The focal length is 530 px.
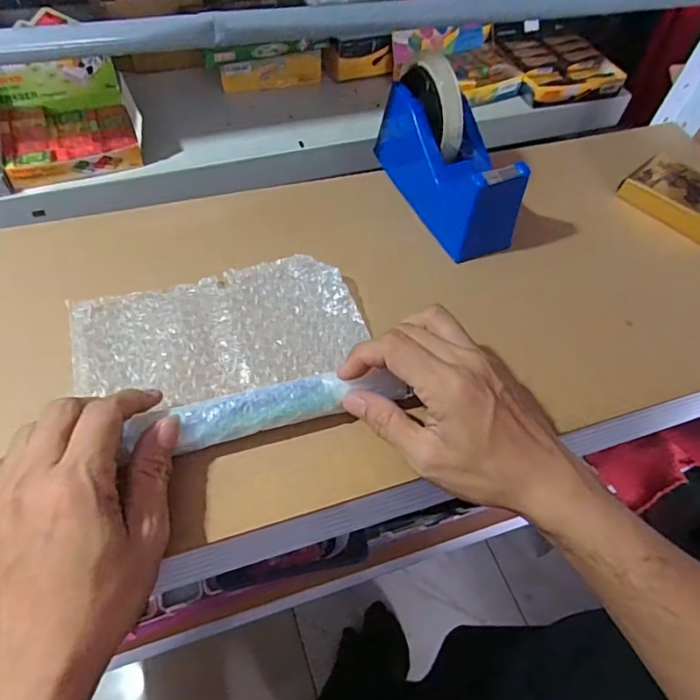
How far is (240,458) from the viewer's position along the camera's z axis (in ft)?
1.109

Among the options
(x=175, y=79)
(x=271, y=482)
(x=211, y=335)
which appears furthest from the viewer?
(x=175, y=79)

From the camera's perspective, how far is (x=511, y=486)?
29.8 cm

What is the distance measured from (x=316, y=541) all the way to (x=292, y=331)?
0.691 feet

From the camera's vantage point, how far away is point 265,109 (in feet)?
2.047

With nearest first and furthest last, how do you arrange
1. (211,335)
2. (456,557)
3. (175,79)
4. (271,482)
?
(271,482)
(211,335)
(175,79)
(456,557)

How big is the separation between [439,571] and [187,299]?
0.820 metres

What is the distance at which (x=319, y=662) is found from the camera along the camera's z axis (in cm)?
91.6

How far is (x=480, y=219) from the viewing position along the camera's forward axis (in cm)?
41.0

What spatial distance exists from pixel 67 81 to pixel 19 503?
48.3 centimetres

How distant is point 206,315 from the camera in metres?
0.388

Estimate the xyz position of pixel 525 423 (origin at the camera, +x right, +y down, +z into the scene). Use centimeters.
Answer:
(10.3, 4.3, 30.9)

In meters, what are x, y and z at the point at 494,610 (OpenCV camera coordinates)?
(0.263, 0.473, 0.956)

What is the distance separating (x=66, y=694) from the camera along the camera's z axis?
23.6cm

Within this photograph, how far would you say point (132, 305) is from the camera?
15.41 inches

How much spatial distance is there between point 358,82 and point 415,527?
1.779 ft

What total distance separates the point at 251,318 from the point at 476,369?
174mm

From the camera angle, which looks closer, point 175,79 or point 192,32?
point 192,32

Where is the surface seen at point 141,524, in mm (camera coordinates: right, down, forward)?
(-107, 89, 270)

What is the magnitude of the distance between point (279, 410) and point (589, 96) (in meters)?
0.600

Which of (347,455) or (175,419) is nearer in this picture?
(175,419)

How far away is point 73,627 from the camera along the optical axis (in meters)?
0.241

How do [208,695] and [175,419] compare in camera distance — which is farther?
[208,695]
